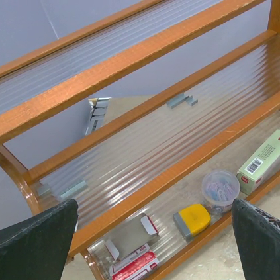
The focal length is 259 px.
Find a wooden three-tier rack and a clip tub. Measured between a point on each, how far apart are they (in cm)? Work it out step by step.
Wooden three-tier rack: pixel (152, 126), depth: about 36.9 cm
Clip tub: pixel (220, 188), depth: about 41.5 cm
Gap in the image plane: about 14.3 cm
Depth gap = 41.5 - 36.9 = 4.6 cm
Distance = sqrt(gap in the image plane^2 + depth gap^2) = sqrt(14.3^2 + 4.6^2) = 15.0 cm
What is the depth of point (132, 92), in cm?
68.2
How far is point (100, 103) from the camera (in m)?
0.697
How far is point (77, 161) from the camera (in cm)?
34.8
